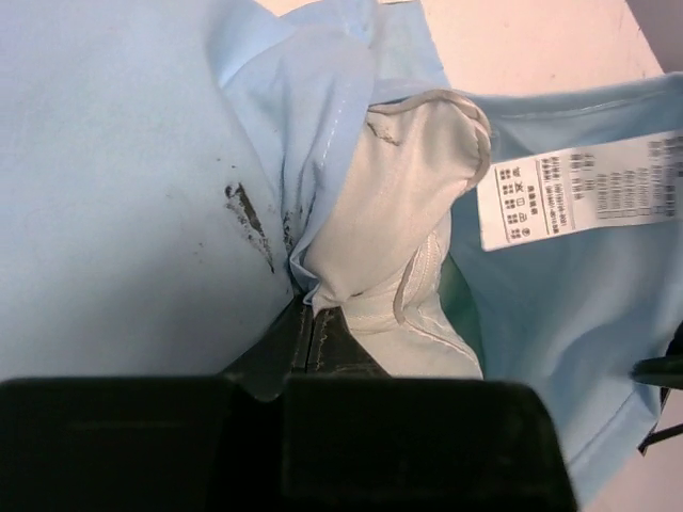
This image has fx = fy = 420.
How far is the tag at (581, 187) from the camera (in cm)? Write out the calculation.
Actual size ~ 3.0 cm
Endpoints: (575, 148), (589, 228)
Size in the image = sqrt((589 - 575)**2 + (228 - 148)**2) = 81 px
Distance = focal length * actual size / size in the image = 420 * 3.0 / 81 = 15.6 cm
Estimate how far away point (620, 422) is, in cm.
15.3
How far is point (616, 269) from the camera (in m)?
0.15
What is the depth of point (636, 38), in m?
0.42
